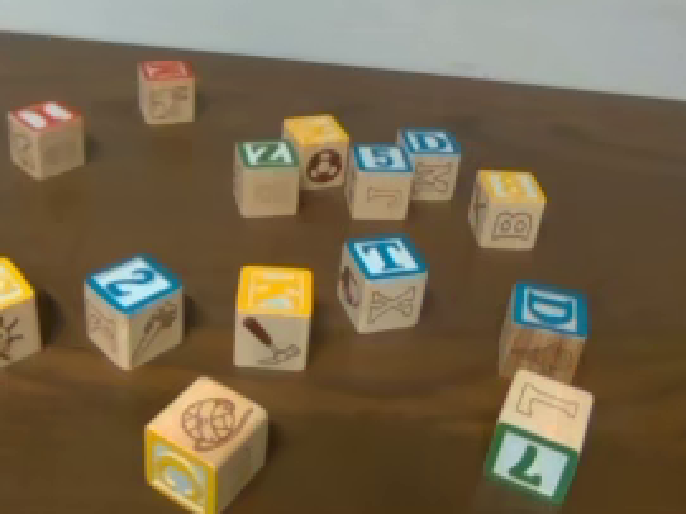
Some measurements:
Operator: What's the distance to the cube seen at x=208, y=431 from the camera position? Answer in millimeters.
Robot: The camera is 271 mm from the cube seen at x=208, y=431.
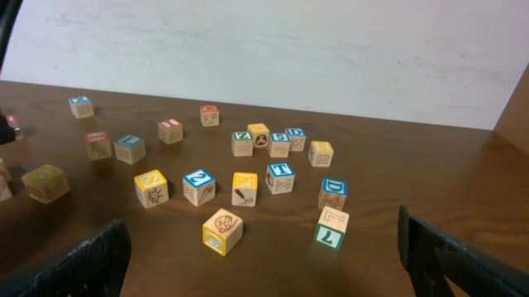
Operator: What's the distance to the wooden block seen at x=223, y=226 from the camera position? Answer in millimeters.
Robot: The camera is 270 mm from the wooden block seen at x=223, y=226.
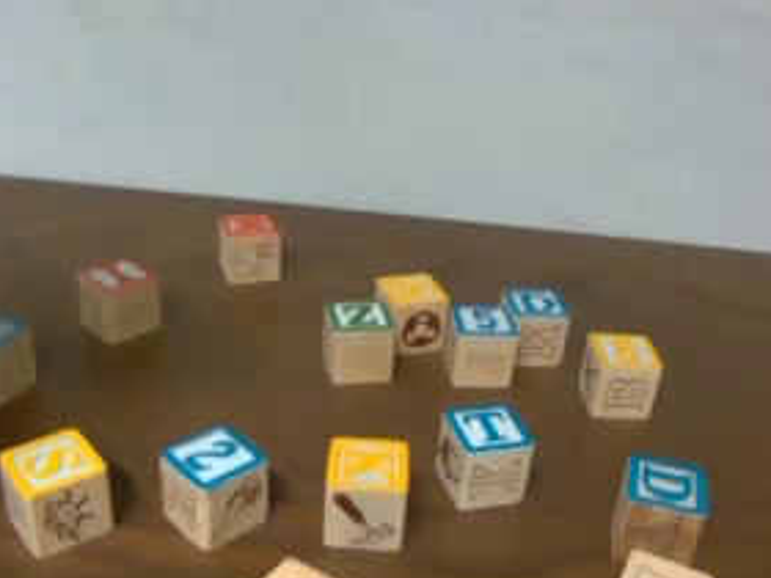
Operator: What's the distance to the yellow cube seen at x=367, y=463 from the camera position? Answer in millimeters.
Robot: The camera is 336 mm from the yellow cube seen at x=367, y=463.
